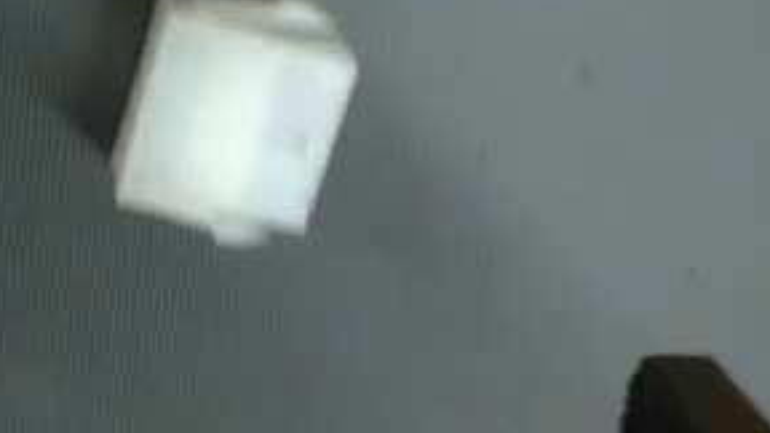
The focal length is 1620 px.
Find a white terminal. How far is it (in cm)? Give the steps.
Pixel: (247, 73)
Opposite edges: (135, 81), (332, 140)
Size in the image = √((332 − 135)² + (140 − 81)²) = 206 px
Actual size ≈ 2.4 cm
Distance = focal length × actual size / size in the image = 1620 × 2.4 / 206 = 18.9 cm
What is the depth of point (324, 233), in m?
0.207
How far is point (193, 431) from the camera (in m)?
0.216
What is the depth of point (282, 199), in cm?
19.2
